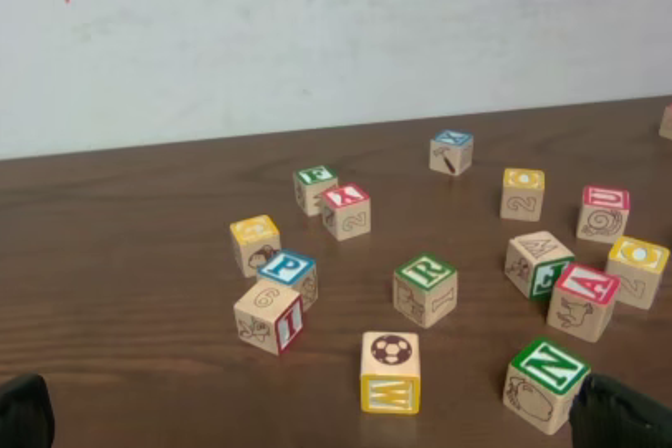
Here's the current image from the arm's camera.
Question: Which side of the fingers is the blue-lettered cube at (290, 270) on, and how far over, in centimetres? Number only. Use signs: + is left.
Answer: 1.0

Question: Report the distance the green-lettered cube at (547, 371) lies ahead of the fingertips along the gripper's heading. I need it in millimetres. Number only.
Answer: 132

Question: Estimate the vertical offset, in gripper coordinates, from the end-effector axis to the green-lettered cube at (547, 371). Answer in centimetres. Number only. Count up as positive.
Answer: -11.2

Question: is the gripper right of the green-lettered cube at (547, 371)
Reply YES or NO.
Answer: NO

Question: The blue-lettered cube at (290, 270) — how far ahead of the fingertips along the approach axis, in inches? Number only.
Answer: 8.9

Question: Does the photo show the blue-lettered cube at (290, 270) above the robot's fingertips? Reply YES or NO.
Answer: YES

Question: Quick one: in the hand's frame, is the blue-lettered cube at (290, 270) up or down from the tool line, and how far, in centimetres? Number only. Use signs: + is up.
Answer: -11.2

